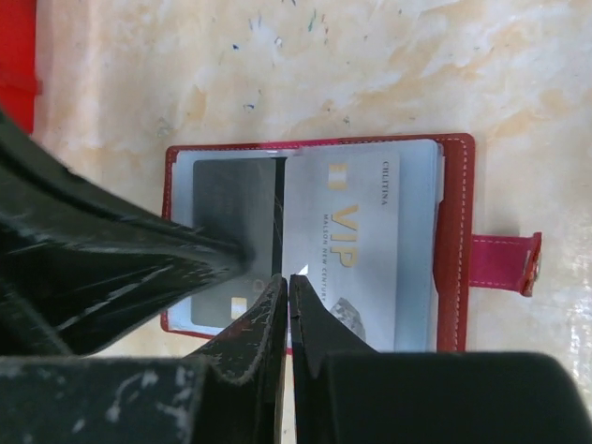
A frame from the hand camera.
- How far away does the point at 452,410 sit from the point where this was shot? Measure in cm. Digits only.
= 3.1
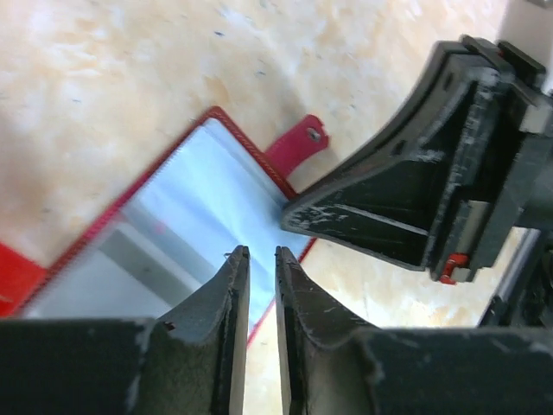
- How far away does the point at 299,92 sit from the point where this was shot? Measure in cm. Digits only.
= 25.2
